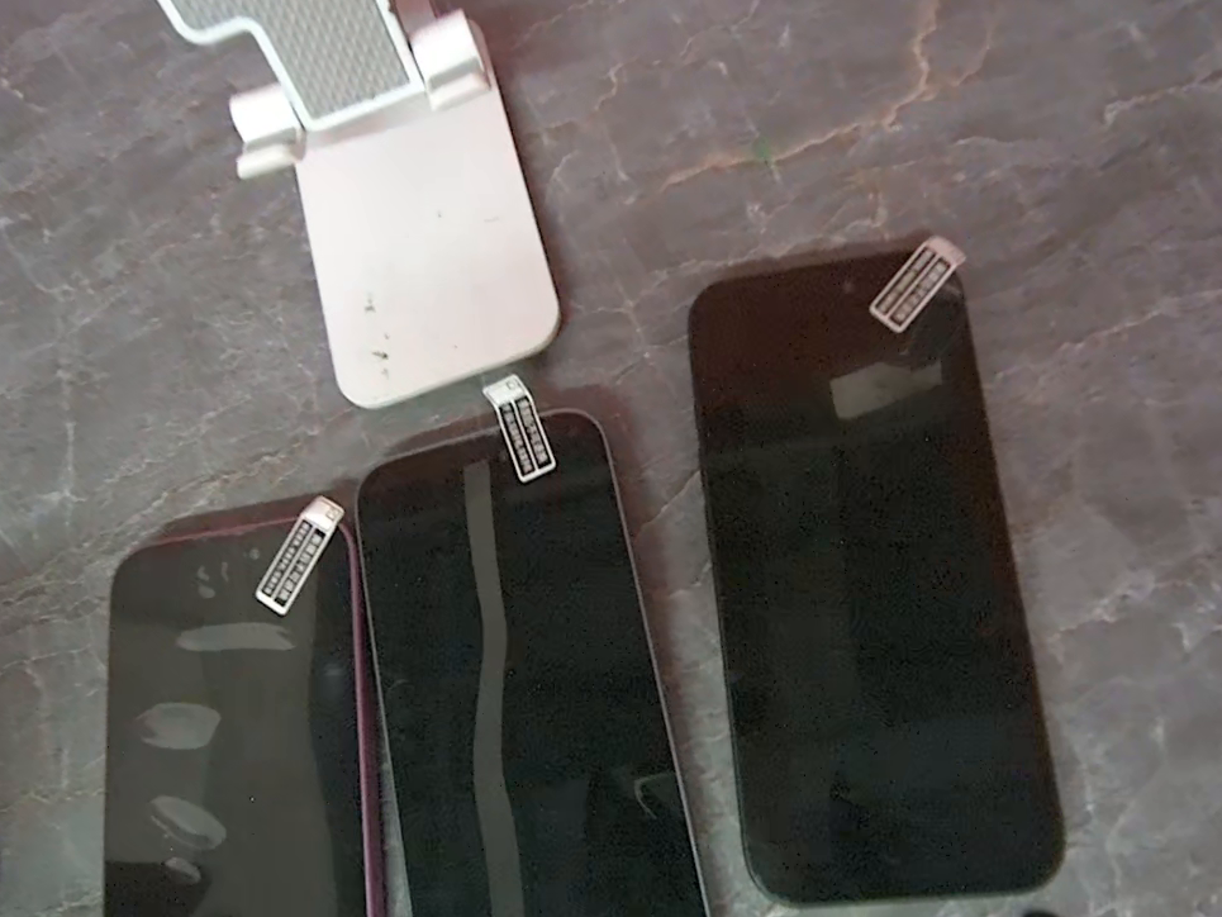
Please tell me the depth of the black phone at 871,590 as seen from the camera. 210 millimetres
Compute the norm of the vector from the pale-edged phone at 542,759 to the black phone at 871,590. 89 millimetres
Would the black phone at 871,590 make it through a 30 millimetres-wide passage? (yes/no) no
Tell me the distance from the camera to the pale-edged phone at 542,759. 209 millimetres
